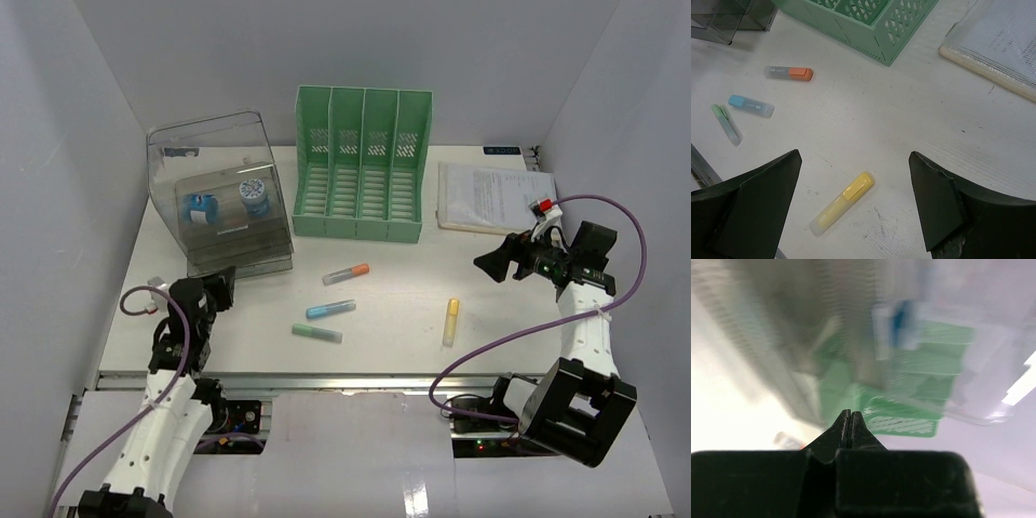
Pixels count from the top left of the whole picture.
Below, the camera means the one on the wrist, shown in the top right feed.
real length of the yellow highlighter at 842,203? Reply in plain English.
0.125 m end to end.
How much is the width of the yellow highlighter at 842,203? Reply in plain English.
I'd estimate 0.023 m.
